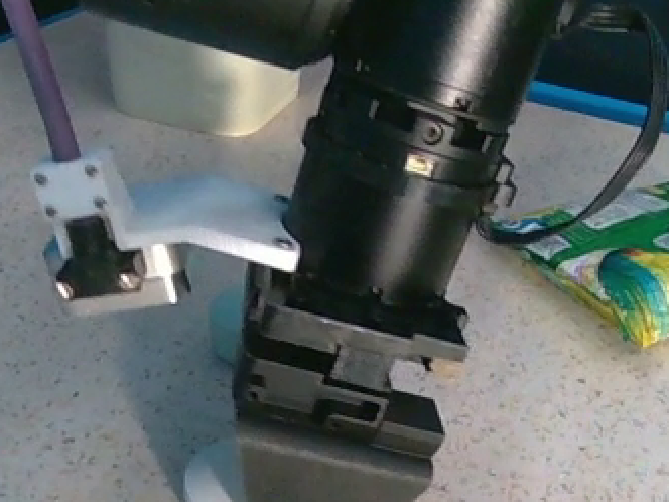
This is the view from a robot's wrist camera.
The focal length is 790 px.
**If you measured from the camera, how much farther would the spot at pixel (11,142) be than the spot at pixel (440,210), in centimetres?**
Approximately 32.8cm.

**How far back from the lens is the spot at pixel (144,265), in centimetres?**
23.1cm or so.

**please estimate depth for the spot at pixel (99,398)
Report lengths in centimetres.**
I'd say 34.6cm.

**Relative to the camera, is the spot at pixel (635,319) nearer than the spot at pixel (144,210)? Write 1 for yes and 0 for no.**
0

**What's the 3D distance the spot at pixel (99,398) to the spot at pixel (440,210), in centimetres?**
They're about 19.9cm apart.

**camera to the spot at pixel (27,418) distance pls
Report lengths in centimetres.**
33.2cm or so.

